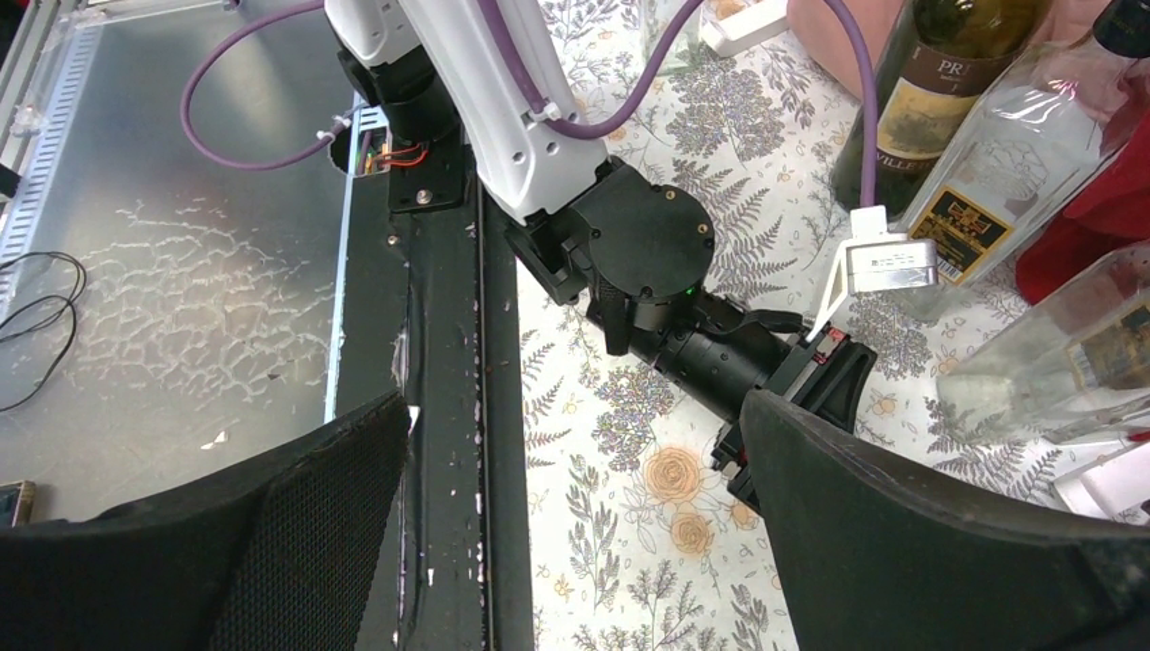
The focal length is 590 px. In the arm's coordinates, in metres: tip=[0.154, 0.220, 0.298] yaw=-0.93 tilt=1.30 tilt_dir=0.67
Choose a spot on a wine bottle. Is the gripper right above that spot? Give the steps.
Wine bottle: pixel (956, 41)
Spot straight below the gripper: (632, 527)
Error right in the picture ≈ 0.202 m
Error up in the picture ≈ 0.241 m
Picture right, in the arm's axes = (cos(yaw), sin(yaw)) = (cos(-0.93), sin(-0.93)) = (0.598, -0.802)
Picture up, in the arm's axes = (-sin(yaw), cos(yaw)) = (0.802, 0.598)
Move = error right * picture right + error up * picture up = 0.202 * (0.598, -0.802) + 0.241 * (0.802, 0.598) = (0.314, -0.018) m
Target = tip + move = (0.154, 0.220) + (0.314, -0.018) = (0.468, 0.202) m
Length of the move = sqrt(0.314^2 + (-0.018)^2) = 0.315 m
Lined up (within 0.02 m)? 0.315 >= 0.02, so no
